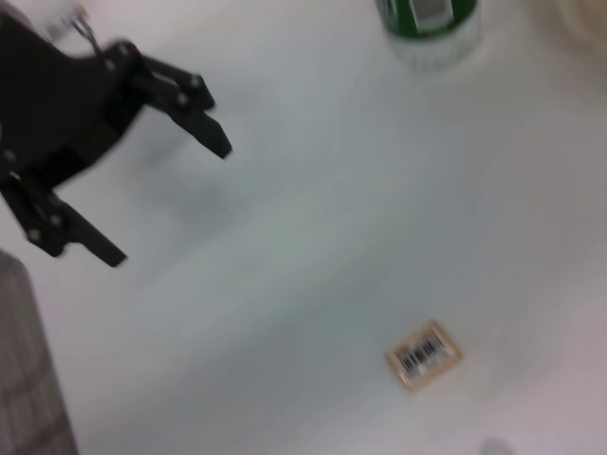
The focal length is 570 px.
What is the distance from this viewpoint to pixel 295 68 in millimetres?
413

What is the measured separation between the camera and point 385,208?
340mm

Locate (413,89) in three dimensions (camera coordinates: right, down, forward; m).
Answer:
(0.066, -0.089, 0.369)

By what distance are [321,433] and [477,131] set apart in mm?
192

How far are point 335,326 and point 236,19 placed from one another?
27.0 cm

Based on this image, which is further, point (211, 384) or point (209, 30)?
point (209, 30)

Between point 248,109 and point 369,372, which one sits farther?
point 248,109

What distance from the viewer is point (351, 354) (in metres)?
0.310

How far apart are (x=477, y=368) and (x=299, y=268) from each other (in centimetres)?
11.5

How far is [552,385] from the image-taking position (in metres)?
0.271

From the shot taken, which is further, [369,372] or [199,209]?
[199,209]

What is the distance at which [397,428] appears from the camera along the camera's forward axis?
287mm

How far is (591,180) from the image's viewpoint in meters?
0.304

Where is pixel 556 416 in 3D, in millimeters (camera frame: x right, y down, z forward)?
(113, 86, 265)

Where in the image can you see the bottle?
[429, 27]

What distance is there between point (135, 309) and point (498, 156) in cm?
24.3

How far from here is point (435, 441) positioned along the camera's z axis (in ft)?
0.915

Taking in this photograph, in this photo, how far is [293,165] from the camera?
14.85 inches
